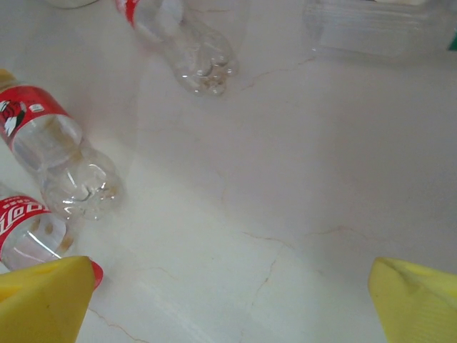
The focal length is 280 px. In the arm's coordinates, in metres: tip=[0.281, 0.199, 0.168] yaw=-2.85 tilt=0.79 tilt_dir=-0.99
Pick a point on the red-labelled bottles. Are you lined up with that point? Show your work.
Red-labelled bottles: pixel (25, 232)
Where the gripper would land, going straight down: (280, 261)
Error right in the image: about -0.233 m
Error up in the image: about 0.024 m
Image right, in the arm's axes = (cos(yaw), sin(yaw)) = (cos(-2.85), sin(-2.85)) = (-0.958, -0.287)
Image up, in the arm's axes = (-sin(yaw), cos(yaw)) = (0.287, -0.958)
Move = error right * image right + error up * image up = -0.233 * (-0.958, -0.287) + 0.024 * (0.287, -0.958) = (0.230, 0.044) m
Target = tip + move = (0.281, 0.199) + (0.230, 0.044) = (0.511, 0.243) m
Length of the move = sqrt(0.230^2 + 0.044^2) = 0.234 m
Lined up (within 0.02 m)? 0.234 >= 0.02, so no
